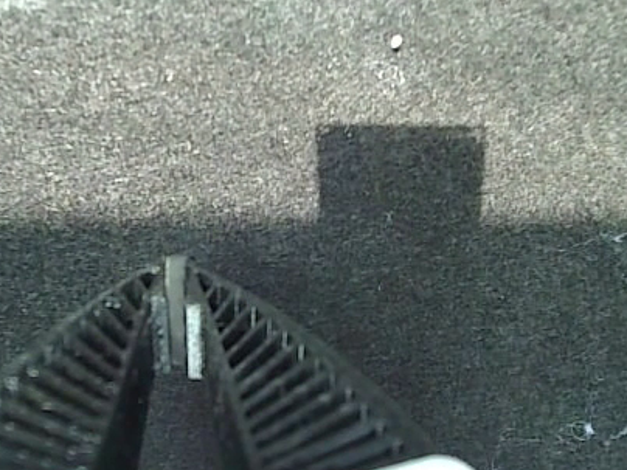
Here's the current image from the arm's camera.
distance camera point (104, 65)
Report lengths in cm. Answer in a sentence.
Point (104, 65) lies at roughly 14.2 cm from the camera.

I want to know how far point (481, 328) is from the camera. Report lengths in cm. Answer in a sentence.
The z-distance from the camera to point (481, 328) is 18.1 cm.

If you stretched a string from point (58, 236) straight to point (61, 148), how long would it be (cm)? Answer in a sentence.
The actual distance between point (58, 236) and point (61, 148) is close to 2.2 cm.

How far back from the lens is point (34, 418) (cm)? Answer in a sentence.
Relative to the camera, point (34, 418) sits at a depth of 8.9 cm.

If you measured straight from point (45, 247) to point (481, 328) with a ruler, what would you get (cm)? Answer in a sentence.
Point (45, 247) and point (481, 328) are 10.7 cm apart.

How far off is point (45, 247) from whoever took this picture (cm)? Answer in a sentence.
Seen from the camera, point (45, 247) lies at a depth of 15.9 cm.

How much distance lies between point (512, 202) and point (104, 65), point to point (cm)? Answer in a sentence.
As the crow flies, point (512, 202) to point (104, 65) is 9.6 cm.

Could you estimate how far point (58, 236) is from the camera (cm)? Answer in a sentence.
Point (58, 236) sits 15.8 cm from the camera.

